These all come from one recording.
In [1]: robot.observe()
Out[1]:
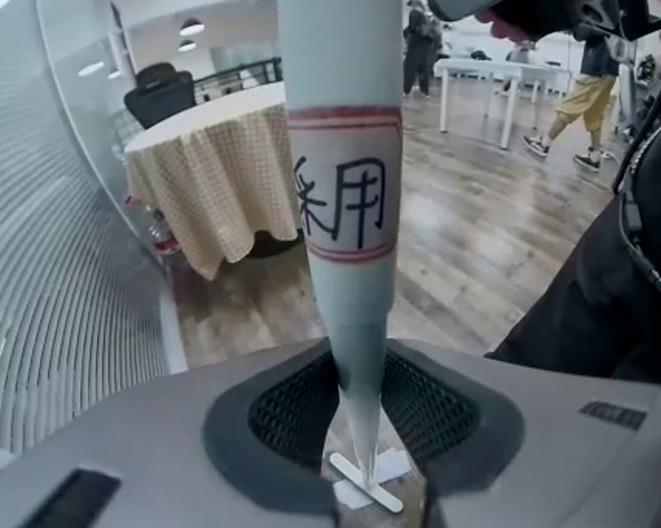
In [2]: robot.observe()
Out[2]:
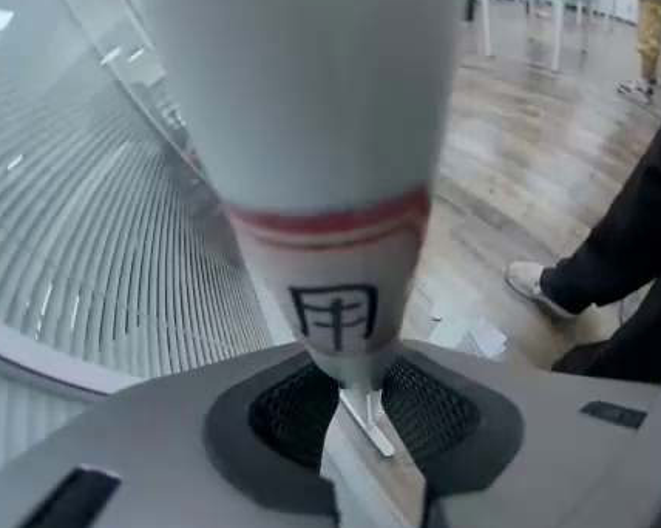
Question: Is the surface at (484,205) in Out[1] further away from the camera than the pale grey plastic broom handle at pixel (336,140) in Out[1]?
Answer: Yes

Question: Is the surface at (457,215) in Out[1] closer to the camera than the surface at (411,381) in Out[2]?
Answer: No

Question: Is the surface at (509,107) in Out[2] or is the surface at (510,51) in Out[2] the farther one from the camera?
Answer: The surface at (510,51) in Out[2]

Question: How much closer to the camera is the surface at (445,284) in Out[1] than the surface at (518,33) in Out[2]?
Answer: 512 mm

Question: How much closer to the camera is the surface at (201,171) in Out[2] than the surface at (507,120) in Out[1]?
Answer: 337 mm

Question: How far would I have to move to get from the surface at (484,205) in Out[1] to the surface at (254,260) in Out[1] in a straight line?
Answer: 1379 mm

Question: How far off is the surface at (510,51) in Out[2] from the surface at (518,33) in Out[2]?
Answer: 874 mm

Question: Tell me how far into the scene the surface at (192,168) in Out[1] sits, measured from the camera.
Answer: 612 mm

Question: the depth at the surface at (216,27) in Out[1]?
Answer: 3080 mm

